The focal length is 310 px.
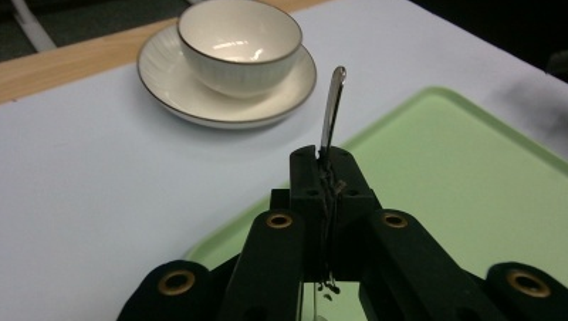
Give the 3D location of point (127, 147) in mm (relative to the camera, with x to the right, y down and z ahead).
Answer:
(-140, -12, 276)

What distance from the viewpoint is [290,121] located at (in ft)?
1.066

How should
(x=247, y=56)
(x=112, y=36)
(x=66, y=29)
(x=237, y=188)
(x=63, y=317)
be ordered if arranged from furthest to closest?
(x=66, y=29) > (x=112, y=36) > (x=247, y=56) > (x=237, y=188) > (x=63, y=317)

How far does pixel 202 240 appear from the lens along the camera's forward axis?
8.55 inches

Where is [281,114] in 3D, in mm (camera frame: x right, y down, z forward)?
(-2, -42, 285)

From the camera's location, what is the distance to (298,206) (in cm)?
8.2

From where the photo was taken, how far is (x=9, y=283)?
199 mm

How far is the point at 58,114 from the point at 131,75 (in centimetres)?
8.0

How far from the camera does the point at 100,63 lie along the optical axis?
36.9 centimetres

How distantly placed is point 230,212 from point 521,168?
1.028ft

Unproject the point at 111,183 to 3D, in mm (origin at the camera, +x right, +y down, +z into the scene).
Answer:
(-140, 19, 251)

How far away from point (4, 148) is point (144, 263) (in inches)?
6.38

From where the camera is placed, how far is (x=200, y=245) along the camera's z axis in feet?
0.706

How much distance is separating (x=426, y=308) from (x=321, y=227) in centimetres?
3.7

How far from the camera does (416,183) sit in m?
0.293

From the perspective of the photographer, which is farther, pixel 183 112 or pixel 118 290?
pixel 183 112

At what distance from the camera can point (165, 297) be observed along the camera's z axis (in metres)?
0.054

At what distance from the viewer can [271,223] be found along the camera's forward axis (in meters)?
0.074

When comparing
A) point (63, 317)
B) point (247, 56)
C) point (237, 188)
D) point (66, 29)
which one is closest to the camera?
point (63, 317)

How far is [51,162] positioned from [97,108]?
68 millimetres

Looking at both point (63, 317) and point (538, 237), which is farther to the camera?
point (538, 237)

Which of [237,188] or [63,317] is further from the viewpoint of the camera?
[237,188]

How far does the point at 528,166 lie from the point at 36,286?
0.453 metres
